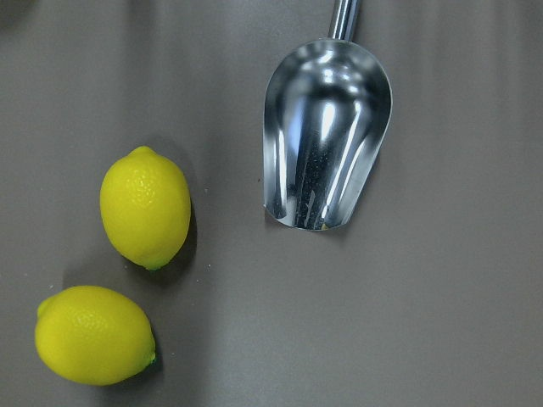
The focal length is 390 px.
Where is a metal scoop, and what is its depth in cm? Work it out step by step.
Position in the image: (328, 97)
Endpoints: (322, 229), (331, 24)
Size in the image = sqrt((331 - 322)^2 + (229 - 24)^2) = 205 px
True size: about 16.0 cm
Depth = focal length * true size / size in the image = 390 * 16.0 / 205 = 30.4 cm
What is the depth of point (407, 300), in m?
0.332
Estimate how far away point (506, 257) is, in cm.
33.3
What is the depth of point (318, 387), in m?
0.329
